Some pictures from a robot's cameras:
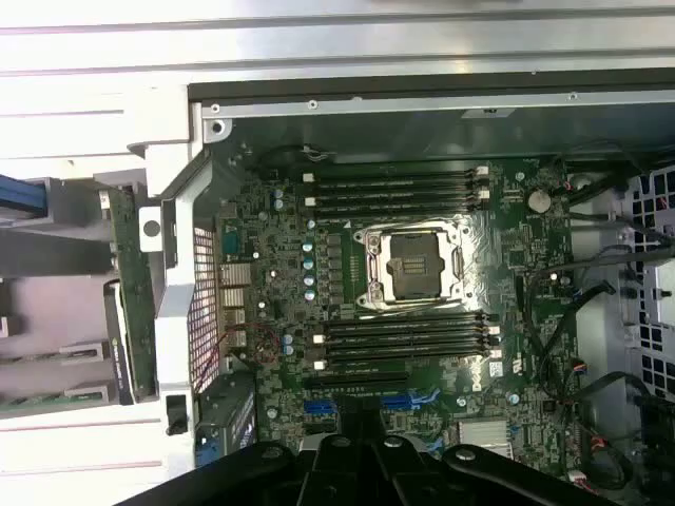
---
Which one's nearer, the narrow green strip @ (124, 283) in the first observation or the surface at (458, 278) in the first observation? The narrow green strip @ (124, 283) in the first observation sits closer.
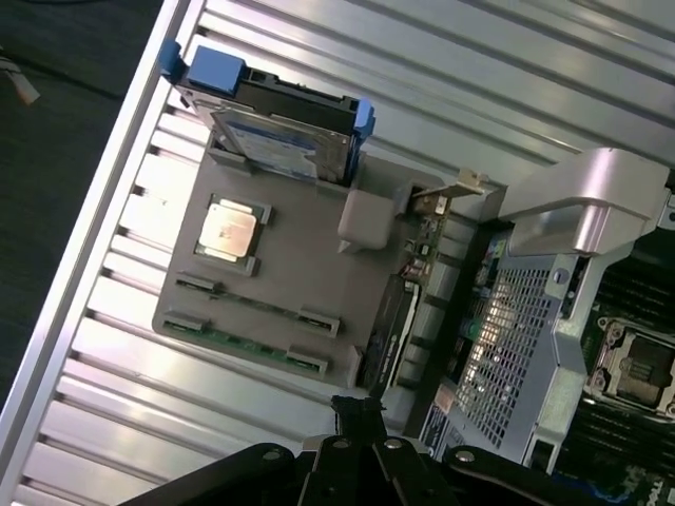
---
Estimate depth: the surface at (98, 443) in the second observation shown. I'd estimate 0.368 m.
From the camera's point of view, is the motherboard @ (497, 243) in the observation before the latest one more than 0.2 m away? yes
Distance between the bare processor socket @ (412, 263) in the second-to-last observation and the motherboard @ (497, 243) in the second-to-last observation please About 0.079 m apart.
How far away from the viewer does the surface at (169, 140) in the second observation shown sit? I'd say 0.378 m.
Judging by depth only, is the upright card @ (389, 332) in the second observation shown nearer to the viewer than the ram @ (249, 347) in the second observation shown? yes
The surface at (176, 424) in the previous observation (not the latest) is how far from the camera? 0.208 m from the camera.
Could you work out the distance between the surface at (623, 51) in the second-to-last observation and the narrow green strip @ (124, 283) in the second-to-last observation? It's about 0.477 m.
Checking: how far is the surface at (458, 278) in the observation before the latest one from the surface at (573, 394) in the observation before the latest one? About 0.144 m apart.
